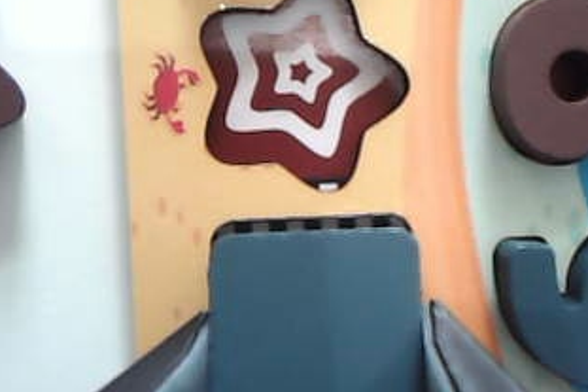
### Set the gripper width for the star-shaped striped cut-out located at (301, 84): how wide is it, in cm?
3.3 centimetres

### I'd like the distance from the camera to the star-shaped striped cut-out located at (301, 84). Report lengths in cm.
14.5 centimetres

